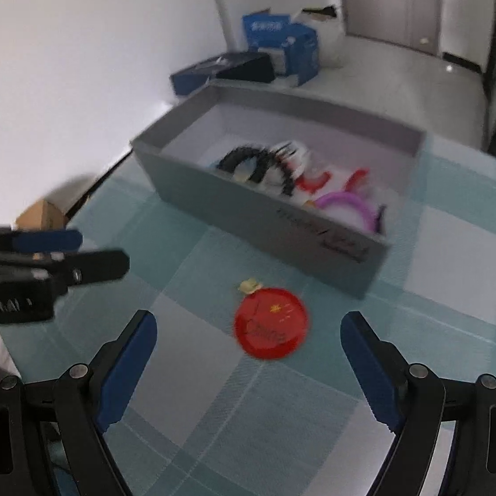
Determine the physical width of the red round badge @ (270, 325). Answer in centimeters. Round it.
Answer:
4
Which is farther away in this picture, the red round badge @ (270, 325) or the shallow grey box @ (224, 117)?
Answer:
shallow grey box
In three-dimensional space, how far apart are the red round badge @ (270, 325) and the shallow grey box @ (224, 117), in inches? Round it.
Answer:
7
